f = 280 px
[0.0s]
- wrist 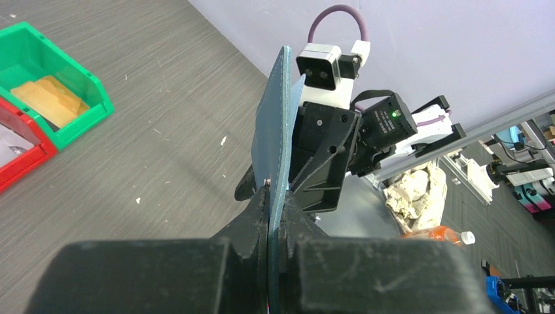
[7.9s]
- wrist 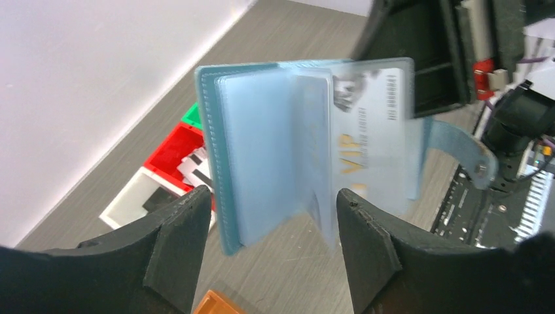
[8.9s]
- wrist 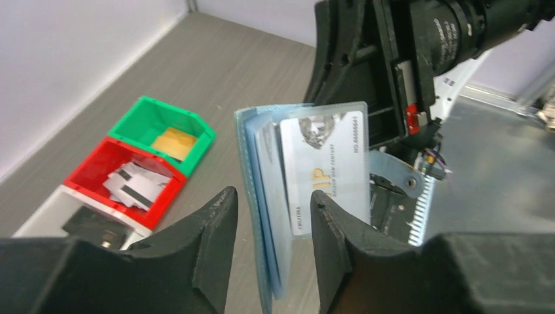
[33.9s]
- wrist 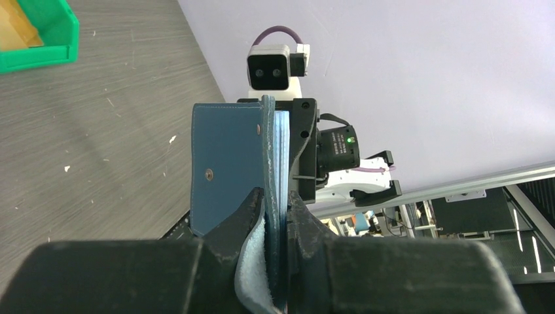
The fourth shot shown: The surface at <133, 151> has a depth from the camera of 53.8 centimetres.
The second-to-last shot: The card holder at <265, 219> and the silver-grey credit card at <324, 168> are 5.4 centimetres apart.
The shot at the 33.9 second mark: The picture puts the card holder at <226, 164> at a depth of 16.9 centimetres.
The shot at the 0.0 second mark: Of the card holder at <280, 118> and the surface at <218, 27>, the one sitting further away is the surface at <218, 27>.
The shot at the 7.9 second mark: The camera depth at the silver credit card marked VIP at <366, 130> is 15.7 centimetres.
